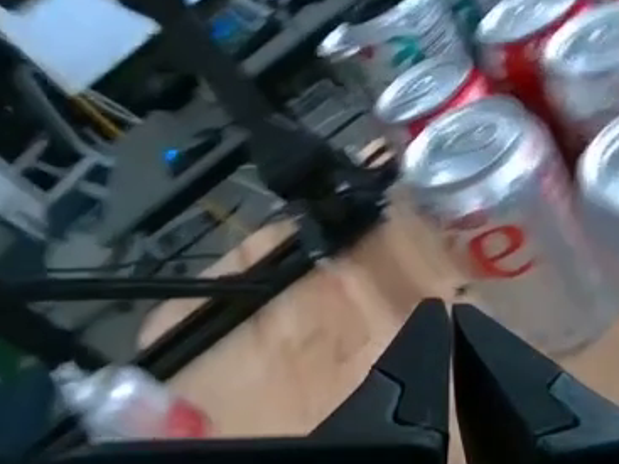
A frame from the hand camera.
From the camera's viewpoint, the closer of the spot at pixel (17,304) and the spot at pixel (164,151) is the spot at pixel (17,304).
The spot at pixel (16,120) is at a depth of 10.5 ft.
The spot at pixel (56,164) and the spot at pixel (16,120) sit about 1.1 ft from each other.
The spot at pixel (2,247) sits 10.3 ft from the camera.
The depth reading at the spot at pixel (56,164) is 10.4 ft.
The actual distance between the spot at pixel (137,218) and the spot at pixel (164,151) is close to 0.8 ft.
